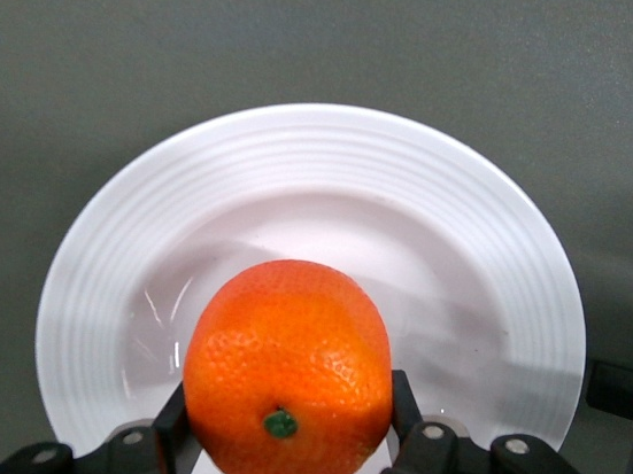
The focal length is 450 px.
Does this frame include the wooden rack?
nope
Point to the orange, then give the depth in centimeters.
(287, 375), 12 cm
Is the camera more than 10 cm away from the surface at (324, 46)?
yep
